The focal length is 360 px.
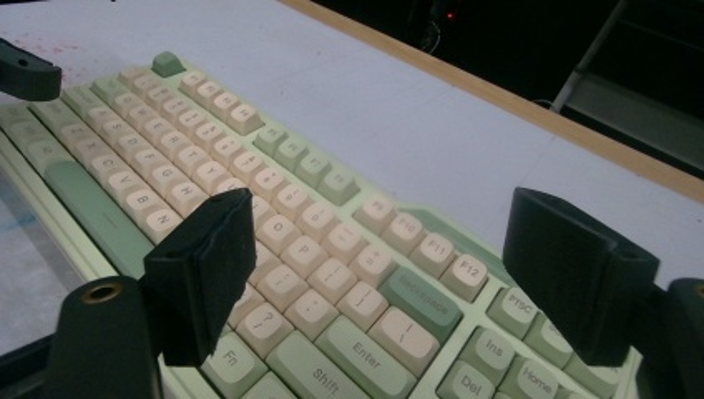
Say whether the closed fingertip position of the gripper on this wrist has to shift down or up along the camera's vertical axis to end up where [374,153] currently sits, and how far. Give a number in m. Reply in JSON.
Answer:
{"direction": "up", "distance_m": 0.044}

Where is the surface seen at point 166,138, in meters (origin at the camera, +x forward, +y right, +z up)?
(0.221, -0.113, 0.037)

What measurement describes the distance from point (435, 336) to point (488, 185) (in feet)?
0.55

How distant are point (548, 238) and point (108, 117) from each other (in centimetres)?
25.4

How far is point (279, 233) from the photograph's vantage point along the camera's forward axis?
182mm

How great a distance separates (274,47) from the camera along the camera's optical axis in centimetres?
40.7

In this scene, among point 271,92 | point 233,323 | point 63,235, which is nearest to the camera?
point 233,323

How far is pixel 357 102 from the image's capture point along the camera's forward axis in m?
0.35

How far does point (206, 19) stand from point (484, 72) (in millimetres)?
1551

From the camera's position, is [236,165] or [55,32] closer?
[236,165]

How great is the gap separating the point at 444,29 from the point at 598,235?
1948 mm

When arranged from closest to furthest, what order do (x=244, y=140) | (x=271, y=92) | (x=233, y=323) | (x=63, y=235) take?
(x=233, y=323)
(x=63, y=235)
(x=244, y=140)
(x=271, y=92)

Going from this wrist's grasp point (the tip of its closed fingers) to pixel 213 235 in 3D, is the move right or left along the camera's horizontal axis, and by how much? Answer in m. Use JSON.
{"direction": "left", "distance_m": 0.037}

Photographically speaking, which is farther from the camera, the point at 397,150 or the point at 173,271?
the point at 397,150

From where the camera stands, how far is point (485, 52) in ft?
5.47

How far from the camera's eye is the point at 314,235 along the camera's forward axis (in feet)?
0.61

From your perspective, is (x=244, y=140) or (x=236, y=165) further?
(x=244, y=140)

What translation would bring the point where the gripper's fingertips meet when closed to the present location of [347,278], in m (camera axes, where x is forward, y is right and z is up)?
(0.056, -0.010, -0.030)

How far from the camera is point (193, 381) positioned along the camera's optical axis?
0.451ft

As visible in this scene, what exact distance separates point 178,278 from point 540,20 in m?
1.75

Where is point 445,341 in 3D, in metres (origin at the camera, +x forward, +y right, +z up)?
(0.160, 0.042, -0.063)

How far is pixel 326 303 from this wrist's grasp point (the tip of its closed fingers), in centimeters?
6.5

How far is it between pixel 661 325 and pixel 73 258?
8.39 inches

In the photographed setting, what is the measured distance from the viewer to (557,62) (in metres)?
1.44

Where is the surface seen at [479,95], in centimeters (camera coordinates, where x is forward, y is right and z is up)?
(43.7, 15.5, 12.6)

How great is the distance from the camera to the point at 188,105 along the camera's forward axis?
0.24m

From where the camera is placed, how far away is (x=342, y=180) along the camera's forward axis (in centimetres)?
20.7
